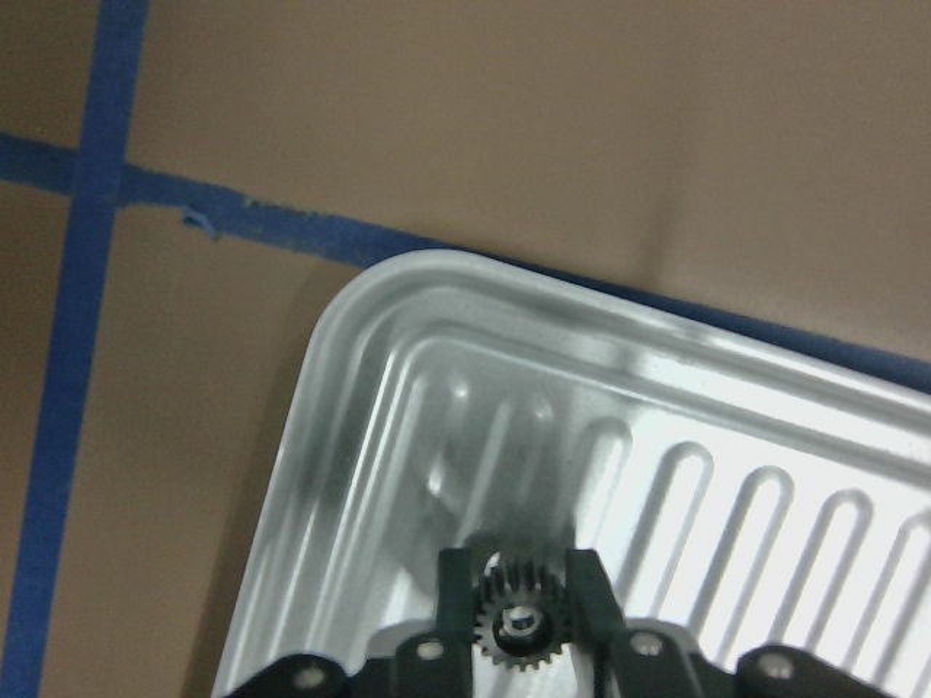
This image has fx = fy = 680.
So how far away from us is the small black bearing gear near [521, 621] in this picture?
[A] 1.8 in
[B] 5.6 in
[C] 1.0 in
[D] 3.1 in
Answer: [B] 5.6 in
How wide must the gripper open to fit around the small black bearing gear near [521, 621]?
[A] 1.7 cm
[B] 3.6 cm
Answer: [A] 1.7 cm
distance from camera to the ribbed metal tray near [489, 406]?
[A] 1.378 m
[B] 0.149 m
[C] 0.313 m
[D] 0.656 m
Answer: [B] 0.149 m
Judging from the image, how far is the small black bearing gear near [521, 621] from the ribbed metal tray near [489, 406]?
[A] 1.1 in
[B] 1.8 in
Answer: [B] 1.8 in
